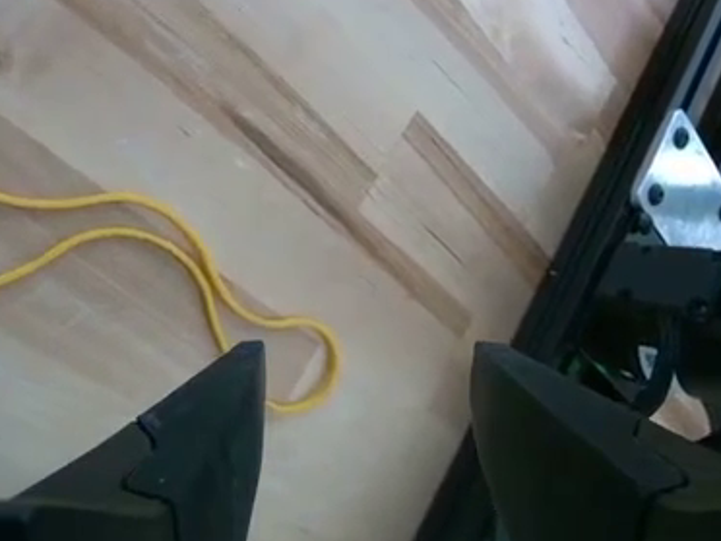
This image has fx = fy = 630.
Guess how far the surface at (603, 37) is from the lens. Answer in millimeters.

284 millimeters

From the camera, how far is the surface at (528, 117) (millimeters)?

259 millimeters

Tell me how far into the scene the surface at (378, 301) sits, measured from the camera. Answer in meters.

0.222 meters

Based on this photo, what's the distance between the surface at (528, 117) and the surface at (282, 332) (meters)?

0.137 meters

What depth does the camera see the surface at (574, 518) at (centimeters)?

7.5 centimeters

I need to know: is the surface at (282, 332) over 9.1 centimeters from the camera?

yes

